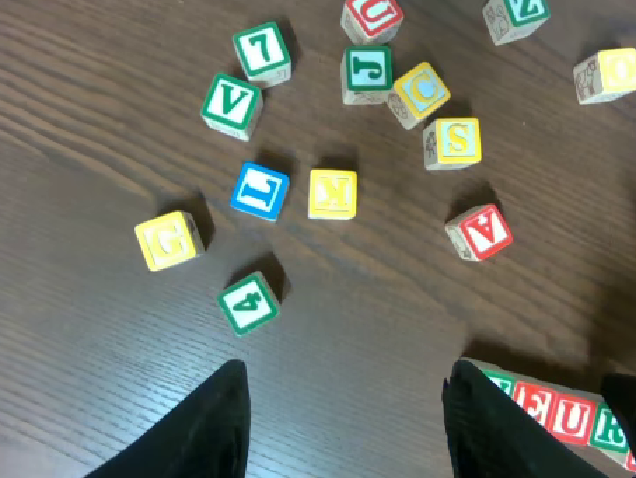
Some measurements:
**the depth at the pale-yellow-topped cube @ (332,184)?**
29.3 cm.

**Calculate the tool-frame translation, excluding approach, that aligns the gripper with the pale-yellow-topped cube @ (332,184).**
Left by 0.7 cm and down by 3.3 cm.

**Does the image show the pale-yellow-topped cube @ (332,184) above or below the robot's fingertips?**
Above.

